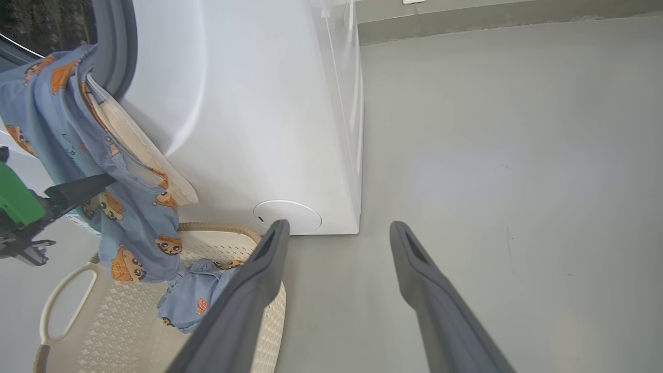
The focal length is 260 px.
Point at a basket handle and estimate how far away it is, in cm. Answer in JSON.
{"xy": [67, 280], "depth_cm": 31.4}
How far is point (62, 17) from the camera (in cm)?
40.4
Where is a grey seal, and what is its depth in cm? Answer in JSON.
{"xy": [116, 46], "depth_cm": 21.1}
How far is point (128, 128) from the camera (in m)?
0.263
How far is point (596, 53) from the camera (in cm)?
60.0
